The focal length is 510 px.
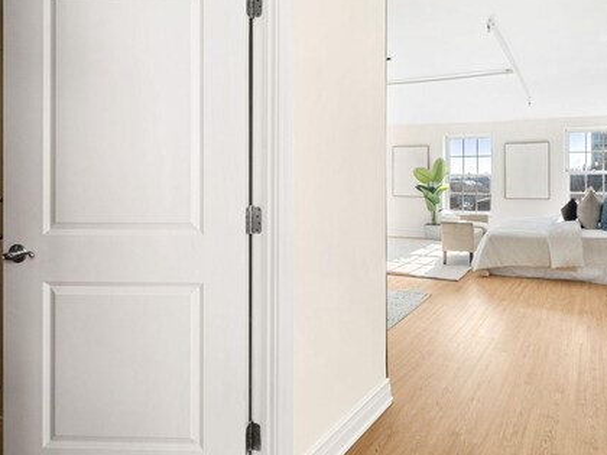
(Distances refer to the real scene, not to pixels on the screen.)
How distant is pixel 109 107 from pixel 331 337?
1161 mm

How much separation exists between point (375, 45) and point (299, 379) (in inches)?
64.1

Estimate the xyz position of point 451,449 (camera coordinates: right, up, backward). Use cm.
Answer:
(63, -94, -211)

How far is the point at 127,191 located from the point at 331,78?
2.92 feet

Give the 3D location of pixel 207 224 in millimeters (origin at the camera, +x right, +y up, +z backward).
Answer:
(-306, 9, -1720)

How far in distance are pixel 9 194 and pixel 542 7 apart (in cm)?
388

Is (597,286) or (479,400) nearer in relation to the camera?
(479,400)

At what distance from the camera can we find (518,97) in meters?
7.49

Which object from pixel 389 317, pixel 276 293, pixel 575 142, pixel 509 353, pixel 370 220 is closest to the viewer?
pixel 276 293

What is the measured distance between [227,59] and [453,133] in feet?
30.2

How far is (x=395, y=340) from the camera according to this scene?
12.4 feet

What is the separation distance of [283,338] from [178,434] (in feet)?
1.53

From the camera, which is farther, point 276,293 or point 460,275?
point 460,275

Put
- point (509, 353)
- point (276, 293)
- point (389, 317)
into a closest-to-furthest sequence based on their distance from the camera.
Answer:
point (276, 293) < point (509, 353) < point (389, 317)

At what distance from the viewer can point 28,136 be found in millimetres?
1778

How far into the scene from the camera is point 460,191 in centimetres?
1032

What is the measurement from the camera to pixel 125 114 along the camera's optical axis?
68.8 inches

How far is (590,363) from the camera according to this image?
3060 millimetres

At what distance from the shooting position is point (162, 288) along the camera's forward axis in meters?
1.74

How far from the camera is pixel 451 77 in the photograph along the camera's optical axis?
6.33m

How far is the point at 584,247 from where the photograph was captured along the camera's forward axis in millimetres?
5582

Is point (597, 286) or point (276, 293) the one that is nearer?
point (276, 293)

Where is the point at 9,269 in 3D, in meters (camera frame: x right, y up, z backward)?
(-0.95, -0.14, -1.80)
